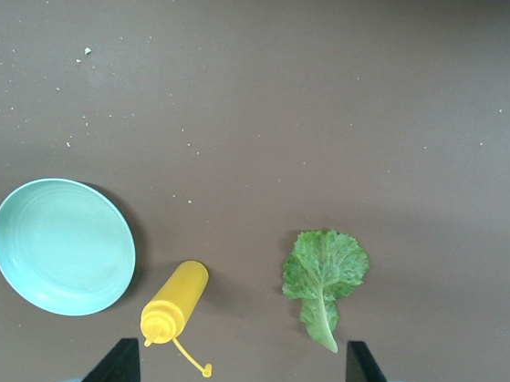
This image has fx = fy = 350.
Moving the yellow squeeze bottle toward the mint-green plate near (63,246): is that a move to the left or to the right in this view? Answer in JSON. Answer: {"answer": "left"}
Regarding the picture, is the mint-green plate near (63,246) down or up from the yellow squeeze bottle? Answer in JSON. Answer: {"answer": "up"}
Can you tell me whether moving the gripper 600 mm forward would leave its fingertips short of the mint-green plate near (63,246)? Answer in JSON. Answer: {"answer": false}
